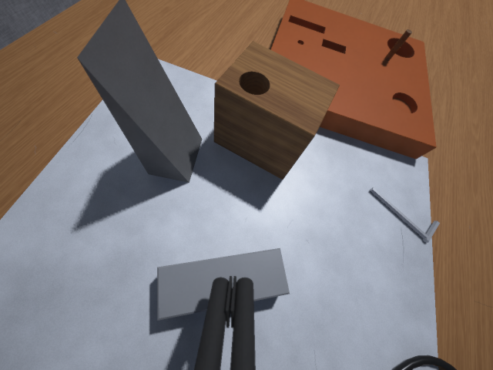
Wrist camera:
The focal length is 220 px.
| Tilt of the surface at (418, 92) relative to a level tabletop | 0° |
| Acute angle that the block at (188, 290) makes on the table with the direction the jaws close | 9° |
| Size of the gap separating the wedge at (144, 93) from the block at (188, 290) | 7.3 centimeters |
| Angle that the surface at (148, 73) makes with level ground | 72° |
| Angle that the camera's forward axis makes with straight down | 25° |
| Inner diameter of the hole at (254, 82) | 2.4 centimeters |
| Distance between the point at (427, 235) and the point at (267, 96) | 21.0 centimeters |
